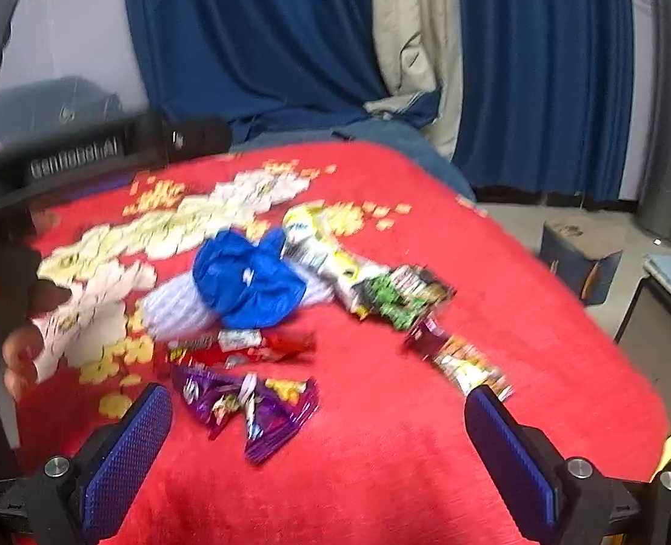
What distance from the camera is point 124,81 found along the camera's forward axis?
1.484 m

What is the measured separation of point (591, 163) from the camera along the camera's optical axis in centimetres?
170.5

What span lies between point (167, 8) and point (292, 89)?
2.370ft

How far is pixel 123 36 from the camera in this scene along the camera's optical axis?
1.344 metres

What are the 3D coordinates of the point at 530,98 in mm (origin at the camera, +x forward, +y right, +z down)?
(1554, 998, -889)

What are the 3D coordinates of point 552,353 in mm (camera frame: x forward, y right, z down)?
(229, 156, 56)

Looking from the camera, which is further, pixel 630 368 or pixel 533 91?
pixel 533 91

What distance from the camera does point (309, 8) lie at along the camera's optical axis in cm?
138.5

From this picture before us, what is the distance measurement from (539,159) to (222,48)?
1676 mm

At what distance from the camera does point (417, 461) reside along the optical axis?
0.172m

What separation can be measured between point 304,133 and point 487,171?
102.5 centimetres

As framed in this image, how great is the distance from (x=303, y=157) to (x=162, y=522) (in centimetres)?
59.7

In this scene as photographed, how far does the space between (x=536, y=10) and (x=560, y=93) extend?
0.455 meters

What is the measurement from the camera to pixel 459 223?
39.8cm

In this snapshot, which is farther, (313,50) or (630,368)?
(313,50)

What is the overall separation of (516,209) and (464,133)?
1.707ft

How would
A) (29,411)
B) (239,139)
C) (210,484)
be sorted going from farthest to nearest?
1. (239,139)
2. (29,411)
3. (210,484)

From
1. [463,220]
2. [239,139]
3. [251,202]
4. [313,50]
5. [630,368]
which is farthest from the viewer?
[313,50]

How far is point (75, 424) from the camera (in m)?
0.180

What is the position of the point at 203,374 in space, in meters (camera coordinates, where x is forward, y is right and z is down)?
(0.189, -0.072, 0.056)

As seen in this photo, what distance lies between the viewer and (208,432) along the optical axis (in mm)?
186

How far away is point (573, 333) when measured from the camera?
0.802 feet

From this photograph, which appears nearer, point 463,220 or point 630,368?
point 630,368
